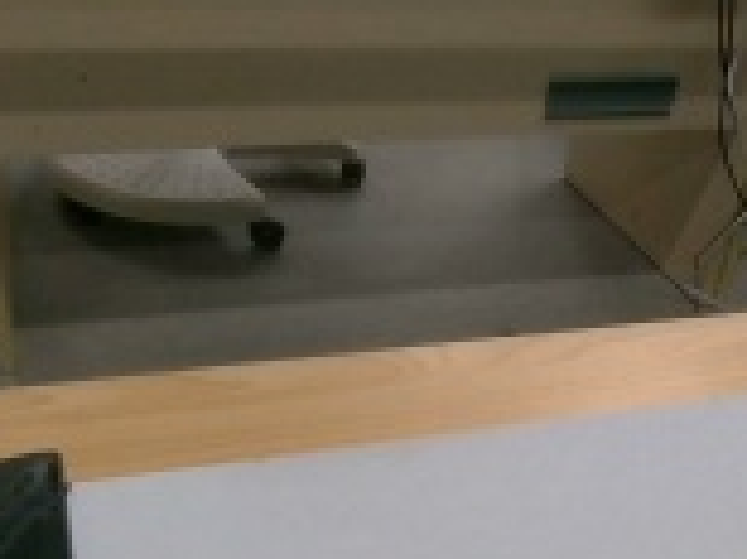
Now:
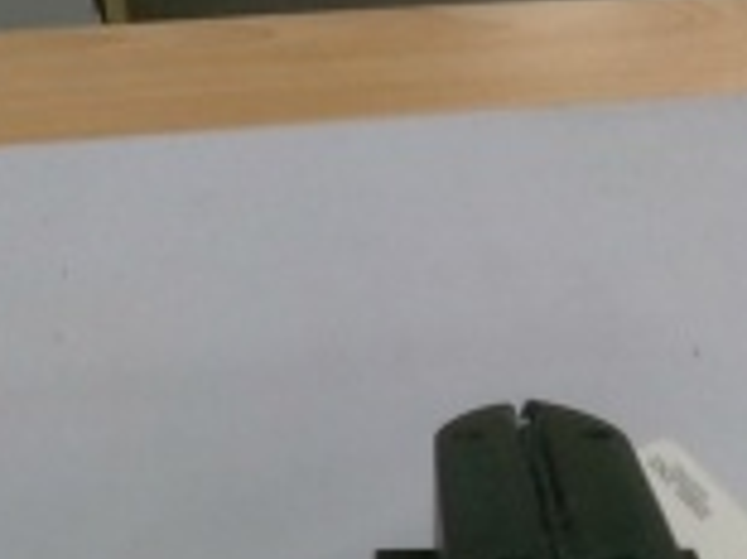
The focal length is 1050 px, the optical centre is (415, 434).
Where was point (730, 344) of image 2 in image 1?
out of view
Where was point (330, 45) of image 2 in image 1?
[95, 407]
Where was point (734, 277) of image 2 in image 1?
out of view
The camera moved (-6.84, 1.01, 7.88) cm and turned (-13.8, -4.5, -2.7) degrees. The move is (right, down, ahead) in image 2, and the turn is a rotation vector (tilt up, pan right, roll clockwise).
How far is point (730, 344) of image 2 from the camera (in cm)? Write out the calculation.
Match in image 1: out of view, so can't triangulate
Depth ≈ 24.9 cm
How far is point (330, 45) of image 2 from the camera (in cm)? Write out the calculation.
Match in image 1: (95, 407)
Lens distortion: small
With the camera's turn undone = (95, 407) rotated by (13.8, 4.5, 2.7) degrees = (181, 137)
Disparity in x = 181 - 330 = -149 px
Pixels from centre = 181 - 415 = -234 px
Depth = (focal length · move right - pixels from centre · move ahead) / disparity = (1050 · (-6.84) - (-234) · 7.88) / (-149) = (-7182 - (-1843.92)) / (-149) = -5338.08 / (-149) = 35.8 cm
